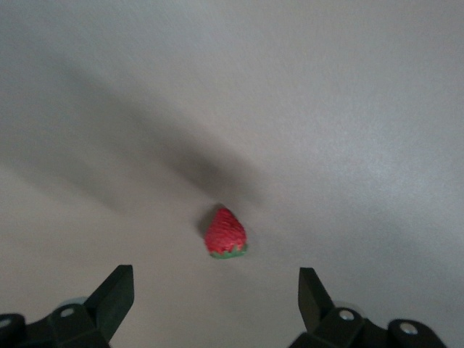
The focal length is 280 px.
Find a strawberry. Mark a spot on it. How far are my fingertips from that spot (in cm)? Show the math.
Where the fingertips would meet: at (216, 283), depth ≈ 16.4 cm
Strawberry: at (226, 235), depth ≈ 19.9 cm
Forward = object depth − fingertip depth = 19.9 − 16.4 = 3.5 cm
Right of the fingertips ≈ 0.5 cm
Down from the fingertips ≈ -2.1 cm
Distance = √(forward² + right² + down²) = √(3.5² + 0.5² + (-2.1)²) = 4.1 cm
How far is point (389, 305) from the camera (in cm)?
24.2
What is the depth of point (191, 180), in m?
0.210
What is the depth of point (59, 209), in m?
0.218
